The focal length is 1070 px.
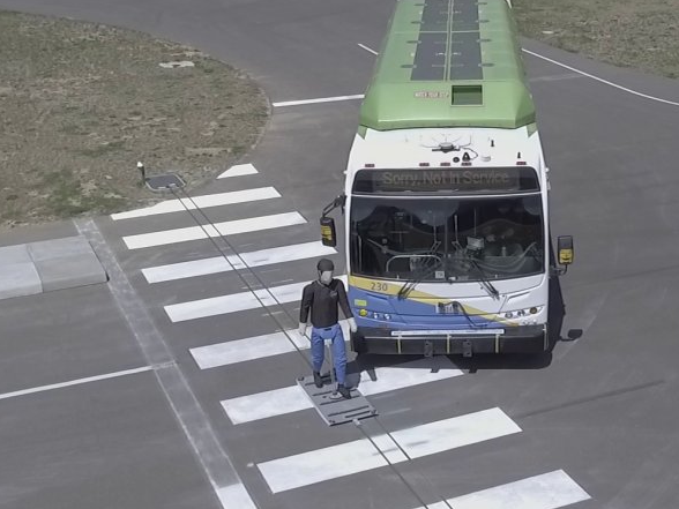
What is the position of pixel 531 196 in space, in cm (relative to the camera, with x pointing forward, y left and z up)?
(1472, -266, 80)

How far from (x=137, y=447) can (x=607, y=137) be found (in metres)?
15.1

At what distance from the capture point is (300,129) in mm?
26530

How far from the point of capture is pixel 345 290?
1557cm

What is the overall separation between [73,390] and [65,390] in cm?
12

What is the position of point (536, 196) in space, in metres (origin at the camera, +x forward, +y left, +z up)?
(14.73, -2.72, 0.80)

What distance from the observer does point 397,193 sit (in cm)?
1487

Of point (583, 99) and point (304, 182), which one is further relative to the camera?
point (583, 99)

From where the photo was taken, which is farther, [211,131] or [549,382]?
[211,131]

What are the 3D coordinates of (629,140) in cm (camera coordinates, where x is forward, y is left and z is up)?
(2494, -683, 270)

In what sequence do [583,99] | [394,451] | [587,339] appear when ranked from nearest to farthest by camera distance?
1. [394,451]
2. [587,339]
3. [583,99]

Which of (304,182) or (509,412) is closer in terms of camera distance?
(509,412)

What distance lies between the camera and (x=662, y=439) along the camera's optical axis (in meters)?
13.6

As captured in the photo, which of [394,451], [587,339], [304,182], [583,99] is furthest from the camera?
[583,99]

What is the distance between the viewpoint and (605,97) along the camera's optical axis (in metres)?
28.2

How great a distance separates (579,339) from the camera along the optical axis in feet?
53.4

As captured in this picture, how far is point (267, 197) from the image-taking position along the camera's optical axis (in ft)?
74.1

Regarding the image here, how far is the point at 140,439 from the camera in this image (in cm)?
1436

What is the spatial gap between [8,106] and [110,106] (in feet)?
8.51

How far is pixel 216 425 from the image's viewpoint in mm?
14577

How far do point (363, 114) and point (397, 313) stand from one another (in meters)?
3.24

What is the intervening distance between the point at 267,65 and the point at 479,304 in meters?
18.7

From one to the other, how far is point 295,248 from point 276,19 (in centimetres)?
1870
